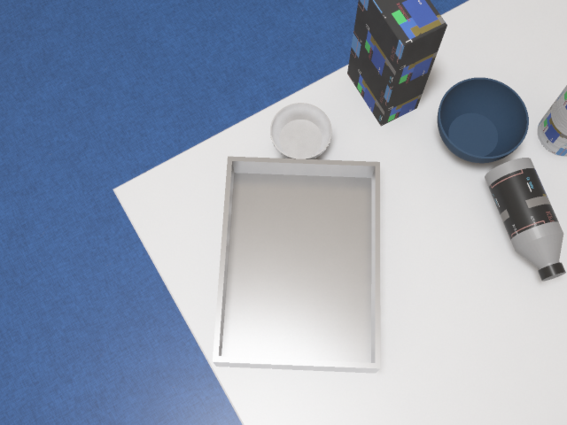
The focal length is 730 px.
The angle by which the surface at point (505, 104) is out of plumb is 21°.
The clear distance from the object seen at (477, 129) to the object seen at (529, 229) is 9 millimeters.
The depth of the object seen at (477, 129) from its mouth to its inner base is 54 millimeters.
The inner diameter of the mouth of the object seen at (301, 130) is 78 millimeters.
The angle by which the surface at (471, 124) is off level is 0°.
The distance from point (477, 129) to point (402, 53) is 220 millimeters.
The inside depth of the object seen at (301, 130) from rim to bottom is 25 millimeters.
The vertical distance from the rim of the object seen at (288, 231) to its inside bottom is 40 millimeters.
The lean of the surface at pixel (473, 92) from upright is 21°.
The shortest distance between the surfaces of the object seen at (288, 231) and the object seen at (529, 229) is 137 millimeters.
